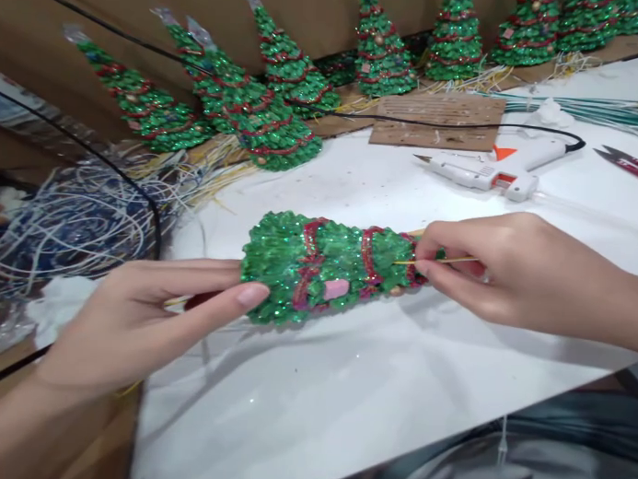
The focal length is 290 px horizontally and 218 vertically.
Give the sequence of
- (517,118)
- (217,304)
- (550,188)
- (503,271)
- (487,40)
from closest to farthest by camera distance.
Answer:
1. (503,271)
2. (217,304)
3. (550,188)
4. (517,118)
5. (487,40)

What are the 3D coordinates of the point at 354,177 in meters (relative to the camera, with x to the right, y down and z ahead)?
(0.041, -0.099, 0.342)

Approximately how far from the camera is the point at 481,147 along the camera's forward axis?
0.289m

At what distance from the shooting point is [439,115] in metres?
0.331

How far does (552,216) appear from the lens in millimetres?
216

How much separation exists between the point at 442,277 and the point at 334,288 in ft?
0.221

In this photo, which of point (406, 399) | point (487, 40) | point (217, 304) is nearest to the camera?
point (217, 304)

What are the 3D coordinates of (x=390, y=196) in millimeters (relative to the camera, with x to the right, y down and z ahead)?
(76, -62, 304)

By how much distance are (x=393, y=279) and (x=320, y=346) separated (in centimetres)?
9.1

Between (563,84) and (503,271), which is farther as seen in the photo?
(563,84)

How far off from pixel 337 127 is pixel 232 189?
0.612 ft

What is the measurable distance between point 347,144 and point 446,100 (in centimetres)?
16.0

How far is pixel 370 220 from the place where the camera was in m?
0.294

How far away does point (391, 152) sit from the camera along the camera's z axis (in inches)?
13.56

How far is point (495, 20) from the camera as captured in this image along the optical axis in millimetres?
349

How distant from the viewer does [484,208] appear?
25.0 cm

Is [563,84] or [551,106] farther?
[563,84]

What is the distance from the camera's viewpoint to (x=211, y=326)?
17.8 cm

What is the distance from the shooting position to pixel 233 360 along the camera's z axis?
0.266 meters

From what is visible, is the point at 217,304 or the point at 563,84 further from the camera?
the point at 563,84

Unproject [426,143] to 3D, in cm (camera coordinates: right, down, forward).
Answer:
(13.0, -15.9, 32.7)

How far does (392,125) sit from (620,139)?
0.271 m

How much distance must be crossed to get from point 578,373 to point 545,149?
0.254 metres
